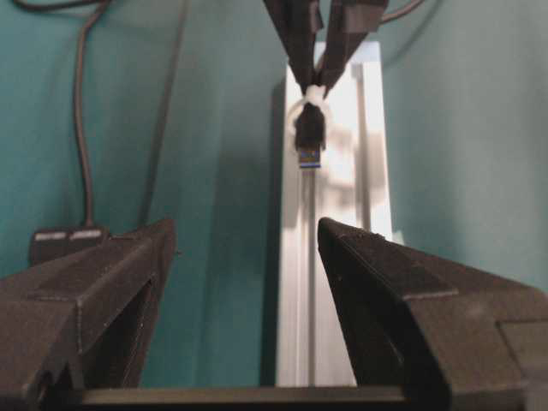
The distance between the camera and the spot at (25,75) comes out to 39.7 cm.
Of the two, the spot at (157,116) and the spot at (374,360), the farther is the spot at (157,116).
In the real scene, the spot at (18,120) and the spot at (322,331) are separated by 25.6 cm, point to point.
